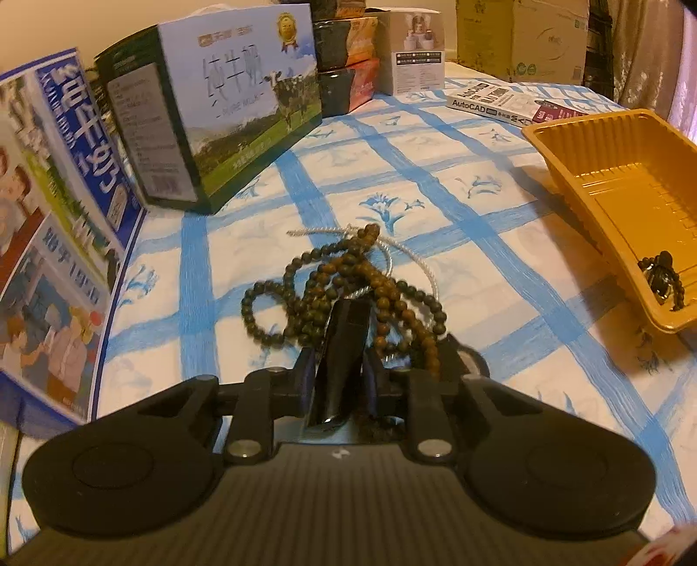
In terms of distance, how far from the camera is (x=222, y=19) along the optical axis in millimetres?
223

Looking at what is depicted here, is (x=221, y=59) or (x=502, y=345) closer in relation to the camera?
(x=502, y=345)

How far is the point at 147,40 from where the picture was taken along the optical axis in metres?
0.180

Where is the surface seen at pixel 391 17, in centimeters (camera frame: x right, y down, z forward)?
(9.3, -46.5, 44.0)

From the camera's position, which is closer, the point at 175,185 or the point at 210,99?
the point at 210,99

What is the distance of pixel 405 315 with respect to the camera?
18.3 cm

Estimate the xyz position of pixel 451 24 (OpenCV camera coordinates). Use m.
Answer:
(0.430, -0.967, 0.910)

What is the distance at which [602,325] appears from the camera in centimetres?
17.1

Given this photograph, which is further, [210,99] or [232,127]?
[232,127]

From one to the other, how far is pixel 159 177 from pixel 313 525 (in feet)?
1.149

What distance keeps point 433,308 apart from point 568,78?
107.4cm

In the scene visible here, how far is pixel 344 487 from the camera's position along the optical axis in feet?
0.163

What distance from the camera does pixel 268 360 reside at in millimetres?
188

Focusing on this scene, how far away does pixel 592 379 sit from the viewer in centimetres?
14.7

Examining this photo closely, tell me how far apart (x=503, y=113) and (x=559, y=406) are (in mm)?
466

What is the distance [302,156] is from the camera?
0.376 meters

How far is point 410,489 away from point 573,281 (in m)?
0.230
